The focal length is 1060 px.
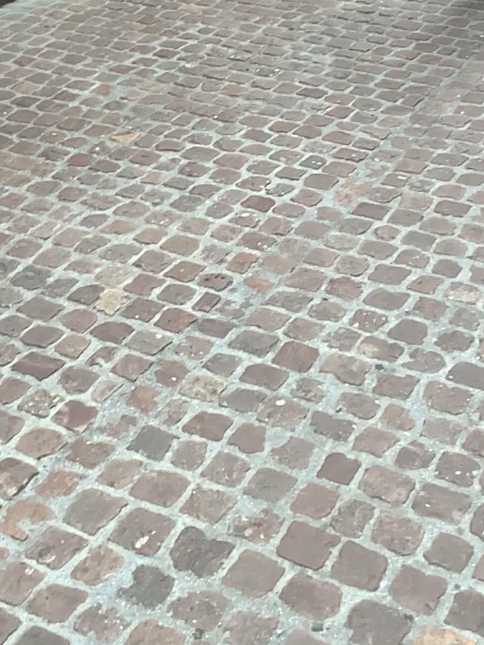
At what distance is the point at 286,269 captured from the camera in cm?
293

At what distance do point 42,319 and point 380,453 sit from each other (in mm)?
993

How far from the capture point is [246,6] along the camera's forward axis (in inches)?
189

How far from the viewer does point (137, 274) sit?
294cm

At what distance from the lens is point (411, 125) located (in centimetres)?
368

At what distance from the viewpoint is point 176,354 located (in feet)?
8.67

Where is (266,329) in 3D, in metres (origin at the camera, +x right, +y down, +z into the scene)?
(0.06, 0.02, 2.71)

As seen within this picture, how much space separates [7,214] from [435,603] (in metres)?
1.87

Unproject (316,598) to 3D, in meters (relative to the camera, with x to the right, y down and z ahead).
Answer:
(0.14, 0.50, 1.99)

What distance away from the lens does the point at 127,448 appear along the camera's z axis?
7.75 feet

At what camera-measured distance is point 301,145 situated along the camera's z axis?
3.57 m

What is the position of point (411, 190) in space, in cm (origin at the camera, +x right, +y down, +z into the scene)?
(53, -41, 327)

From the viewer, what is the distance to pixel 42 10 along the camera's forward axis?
15.9 ft

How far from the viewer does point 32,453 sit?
2.36m
